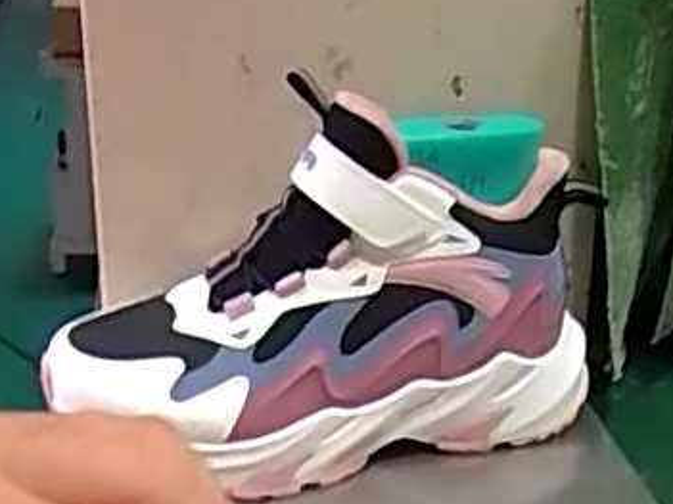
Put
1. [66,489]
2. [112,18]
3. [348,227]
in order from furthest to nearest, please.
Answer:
[112,18] → [348,227] → [66,489]

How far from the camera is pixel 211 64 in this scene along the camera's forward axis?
52.0 centimetres

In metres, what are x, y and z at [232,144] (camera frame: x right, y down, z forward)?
(-0.048, -0.050, 0.544)

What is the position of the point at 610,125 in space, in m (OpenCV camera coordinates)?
(0.125, -0.058, 0.528)

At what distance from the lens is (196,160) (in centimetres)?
56.6

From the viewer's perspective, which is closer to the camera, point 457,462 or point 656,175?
point 457,462

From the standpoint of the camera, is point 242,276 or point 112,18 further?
point 112,18

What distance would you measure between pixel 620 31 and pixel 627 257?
10.7 cm

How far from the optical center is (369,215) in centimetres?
47.8

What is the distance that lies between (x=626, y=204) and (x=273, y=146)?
16.3 cm

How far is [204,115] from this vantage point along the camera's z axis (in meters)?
0.546

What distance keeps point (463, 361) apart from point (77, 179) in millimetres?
1908

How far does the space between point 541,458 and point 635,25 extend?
0.650ft

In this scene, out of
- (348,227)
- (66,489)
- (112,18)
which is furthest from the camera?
(112,18)

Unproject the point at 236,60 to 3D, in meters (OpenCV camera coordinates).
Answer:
(-0.043, -0.083, 0.506)

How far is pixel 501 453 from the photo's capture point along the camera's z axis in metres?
0.512

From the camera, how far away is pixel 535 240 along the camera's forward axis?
497 millimetres

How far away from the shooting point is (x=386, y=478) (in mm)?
502

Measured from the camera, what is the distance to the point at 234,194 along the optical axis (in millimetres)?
562

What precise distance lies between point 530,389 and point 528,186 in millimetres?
88

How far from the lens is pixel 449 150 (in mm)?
480

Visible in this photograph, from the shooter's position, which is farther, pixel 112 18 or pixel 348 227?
pixel 112 18

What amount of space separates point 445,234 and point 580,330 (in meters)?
0.091
